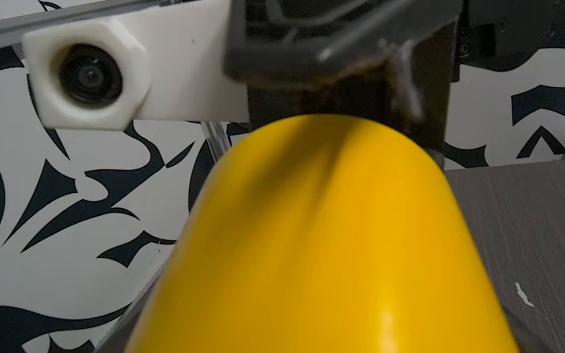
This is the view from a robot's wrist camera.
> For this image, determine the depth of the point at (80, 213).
Approx. 625 mm.
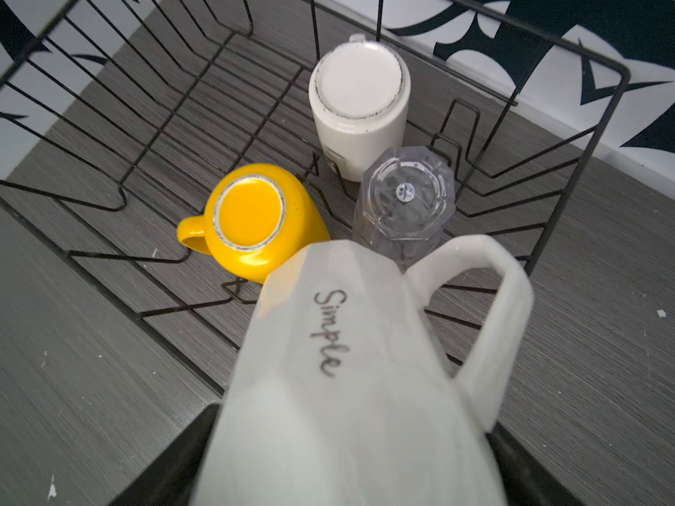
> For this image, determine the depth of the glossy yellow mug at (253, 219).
Approx. 188 mm.
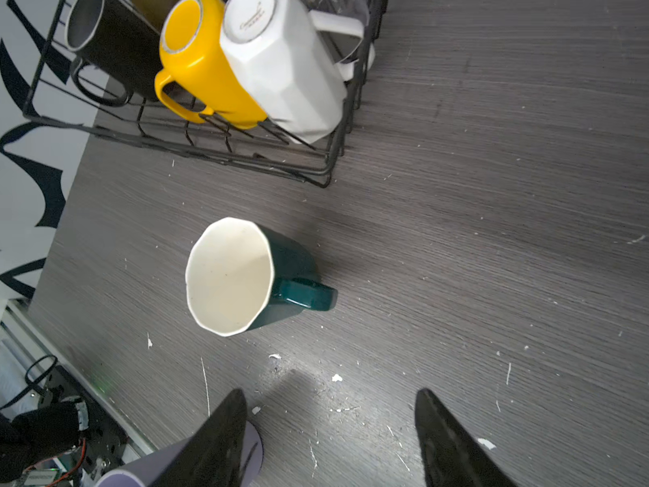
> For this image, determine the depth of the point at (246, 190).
Approx. 356 mm.
